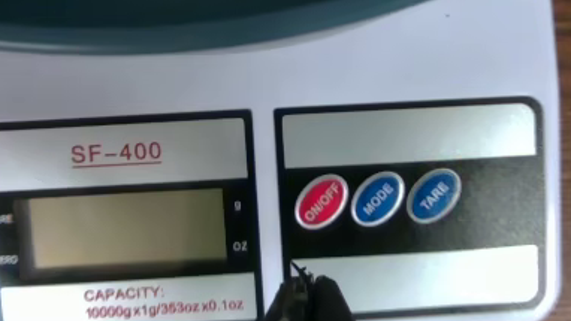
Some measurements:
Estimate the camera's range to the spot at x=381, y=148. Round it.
About 12 centimetres.
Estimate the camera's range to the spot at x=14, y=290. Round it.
About 13 centimetres.
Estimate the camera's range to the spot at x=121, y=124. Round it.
About 12 centimetres.
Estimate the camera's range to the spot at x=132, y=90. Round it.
About 12 centimetres.
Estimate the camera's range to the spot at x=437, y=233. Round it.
About 12 centimetres.
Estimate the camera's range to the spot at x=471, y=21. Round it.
About 12 centimetres.
